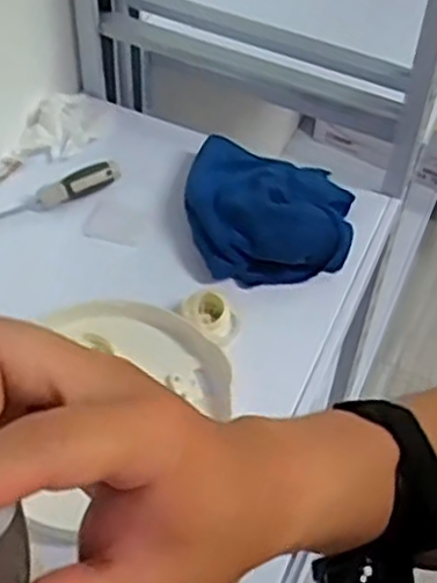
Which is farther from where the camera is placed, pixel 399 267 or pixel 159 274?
pixel 399 267

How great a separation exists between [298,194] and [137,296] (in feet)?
0.632

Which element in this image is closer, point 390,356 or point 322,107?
point 322,107

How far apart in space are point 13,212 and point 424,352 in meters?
1.387

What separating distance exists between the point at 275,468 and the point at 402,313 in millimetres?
1784

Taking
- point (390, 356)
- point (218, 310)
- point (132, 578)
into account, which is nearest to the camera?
point (132, 578)

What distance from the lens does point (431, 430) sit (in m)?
0.414

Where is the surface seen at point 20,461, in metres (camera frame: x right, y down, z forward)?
(-0.050, 0.043, 0.214)

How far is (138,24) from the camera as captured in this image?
3.098 ft

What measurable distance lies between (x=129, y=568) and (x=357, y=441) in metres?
0.134

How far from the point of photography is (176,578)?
259 mm

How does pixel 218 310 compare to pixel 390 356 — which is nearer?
pixel 218 310

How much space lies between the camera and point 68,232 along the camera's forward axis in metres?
0.842

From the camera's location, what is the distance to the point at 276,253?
0.787 m

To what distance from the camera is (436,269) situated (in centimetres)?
209.5

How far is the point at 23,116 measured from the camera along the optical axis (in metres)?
0.912

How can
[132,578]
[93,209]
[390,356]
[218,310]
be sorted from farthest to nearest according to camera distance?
[390,356]
[93,209]
[218,310]
[132,578]

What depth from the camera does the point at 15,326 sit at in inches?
9.93

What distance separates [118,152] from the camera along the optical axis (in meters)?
0.913

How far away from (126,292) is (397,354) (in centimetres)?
129.2

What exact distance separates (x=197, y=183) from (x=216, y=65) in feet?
0.519

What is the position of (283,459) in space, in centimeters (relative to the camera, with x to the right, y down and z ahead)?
(2.5, 6.3, 31.3)

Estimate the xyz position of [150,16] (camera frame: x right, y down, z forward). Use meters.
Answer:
(-0.082, -0.327, 0.945)
